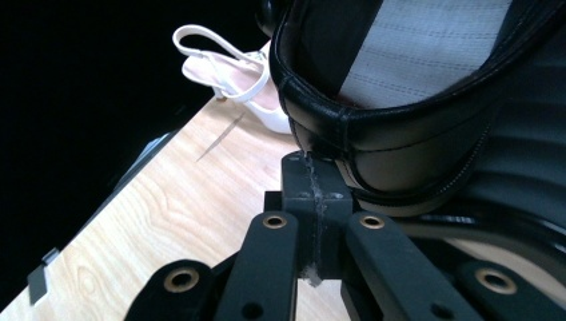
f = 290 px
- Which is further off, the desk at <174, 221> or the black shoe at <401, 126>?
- The desk is deeper.
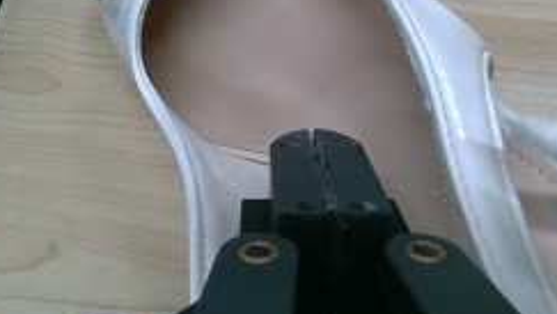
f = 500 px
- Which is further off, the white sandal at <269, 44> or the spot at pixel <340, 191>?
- The white sandal at <269, 44> is deeper.
